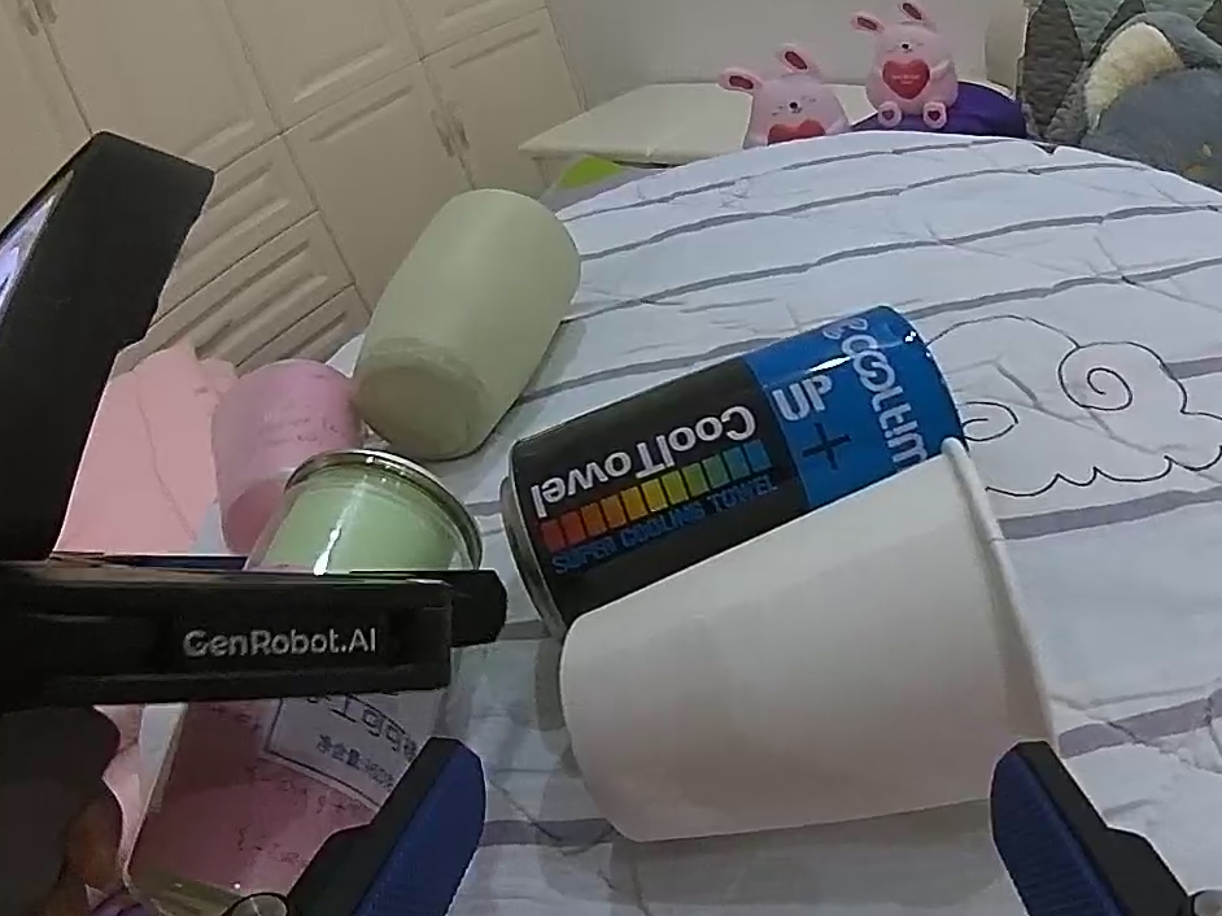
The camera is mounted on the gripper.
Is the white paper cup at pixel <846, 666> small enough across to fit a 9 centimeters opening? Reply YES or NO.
YES
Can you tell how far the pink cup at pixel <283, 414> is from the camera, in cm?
26.1 centimeters
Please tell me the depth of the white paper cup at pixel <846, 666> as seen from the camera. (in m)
0.132 meters
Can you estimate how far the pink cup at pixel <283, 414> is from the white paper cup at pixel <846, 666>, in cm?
23.6 centimeters
